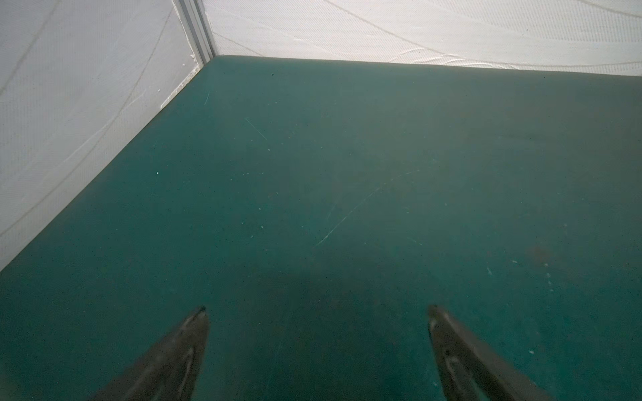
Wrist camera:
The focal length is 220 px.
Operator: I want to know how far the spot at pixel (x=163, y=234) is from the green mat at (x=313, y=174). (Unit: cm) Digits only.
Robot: 14.1
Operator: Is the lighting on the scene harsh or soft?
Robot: The lighting is soft and rather dim, with no harsh shadows.
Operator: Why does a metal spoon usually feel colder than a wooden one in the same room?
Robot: Metal conducts heat away from your hand faster than wood does.
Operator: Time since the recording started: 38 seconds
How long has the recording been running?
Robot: It has been running for 38 seconds.
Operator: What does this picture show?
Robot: A worn, dark green flat surface with scratches and small specks, bordered by whitish sheeting at the back and left, with two dark gripper fingers at the bottom edge.
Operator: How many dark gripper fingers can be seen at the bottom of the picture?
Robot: Two fingers
